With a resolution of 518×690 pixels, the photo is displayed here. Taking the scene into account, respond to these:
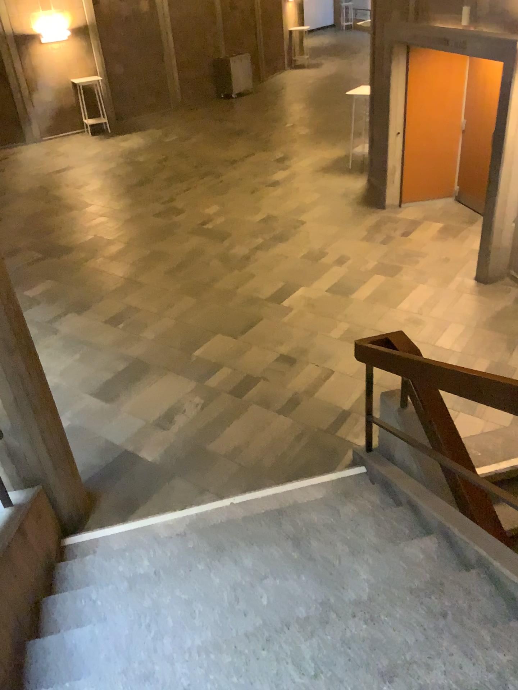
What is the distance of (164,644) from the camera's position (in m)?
2.29

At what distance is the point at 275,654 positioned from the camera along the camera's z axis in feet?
6.97

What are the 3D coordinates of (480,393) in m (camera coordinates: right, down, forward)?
(0.84, 0.21, 2.18)

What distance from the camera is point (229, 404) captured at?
184 inches

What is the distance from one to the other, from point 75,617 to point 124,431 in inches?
76.1

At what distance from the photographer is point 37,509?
312 cm

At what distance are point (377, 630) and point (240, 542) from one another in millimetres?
1054

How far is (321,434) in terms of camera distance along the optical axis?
4223 mm

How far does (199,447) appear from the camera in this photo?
4.24 m

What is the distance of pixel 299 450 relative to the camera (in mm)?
4098

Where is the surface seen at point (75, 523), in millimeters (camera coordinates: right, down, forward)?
(-1118, 1138, 3516)

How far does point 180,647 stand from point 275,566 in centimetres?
63

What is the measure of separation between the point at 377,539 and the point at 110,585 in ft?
4.37

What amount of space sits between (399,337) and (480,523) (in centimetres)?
107

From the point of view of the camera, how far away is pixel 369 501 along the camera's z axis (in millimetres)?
3217

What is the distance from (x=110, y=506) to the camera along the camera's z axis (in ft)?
12.3

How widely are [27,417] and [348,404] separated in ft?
7.86

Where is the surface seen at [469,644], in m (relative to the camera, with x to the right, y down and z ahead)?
(0.74, 1.08, 2.01)
